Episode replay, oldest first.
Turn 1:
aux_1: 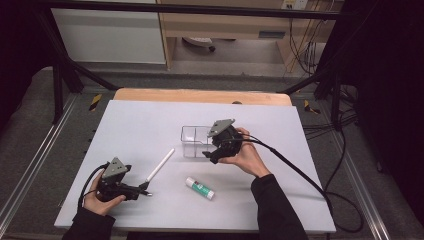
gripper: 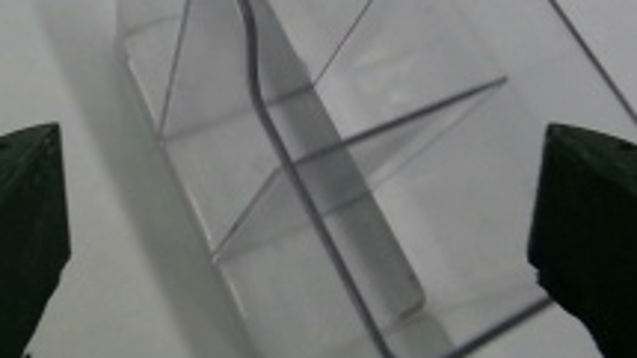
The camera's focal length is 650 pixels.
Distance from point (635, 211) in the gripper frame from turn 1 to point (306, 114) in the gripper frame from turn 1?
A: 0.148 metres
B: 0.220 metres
A
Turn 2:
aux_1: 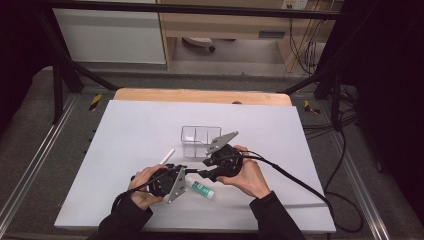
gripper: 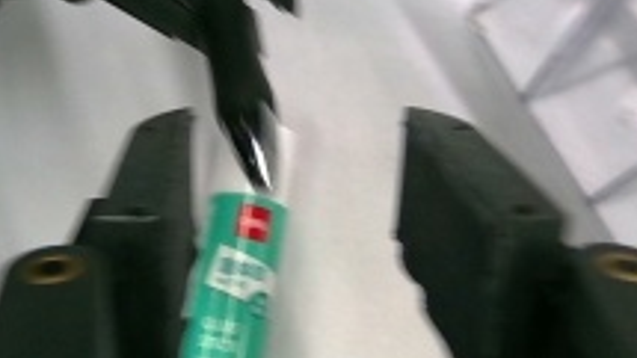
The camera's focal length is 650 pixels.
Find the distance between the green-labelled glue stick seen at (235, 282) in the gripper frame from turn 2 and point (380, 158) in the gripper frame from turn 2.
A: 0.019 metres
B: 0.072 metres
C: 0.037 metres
B
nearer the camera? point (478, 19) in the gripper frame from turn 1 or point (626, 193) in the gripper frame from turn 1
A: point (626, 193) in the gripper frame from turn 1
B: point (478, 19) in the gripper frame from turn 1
A
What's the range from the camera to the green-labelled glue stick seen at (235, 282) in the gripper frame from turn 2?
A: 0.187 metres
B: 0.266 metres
A
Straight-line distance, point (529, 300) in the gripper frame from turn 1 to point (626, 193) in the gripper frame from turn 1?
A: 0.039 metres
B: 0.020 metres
A
